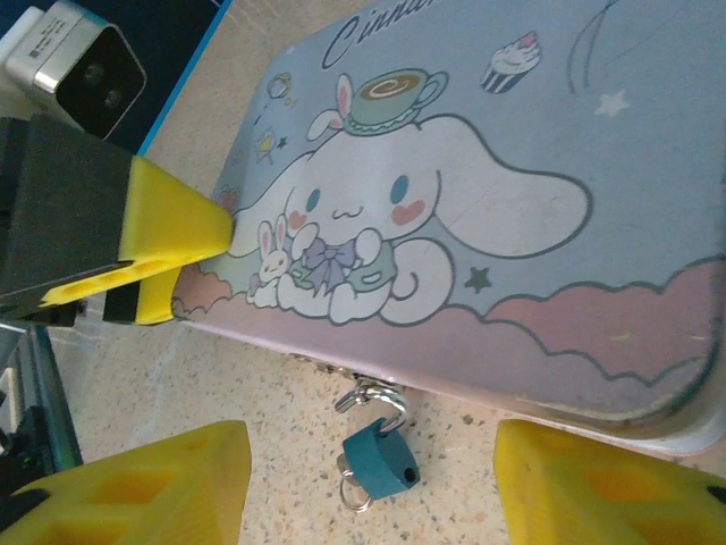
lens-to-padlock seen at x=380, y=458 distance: 5.8 inches
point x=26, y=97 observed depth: 7.1 inches
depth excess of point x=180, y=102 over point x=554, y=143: 18.4 inches
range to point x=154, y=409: 11.9 inches
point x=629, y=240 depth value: 2.9 inches
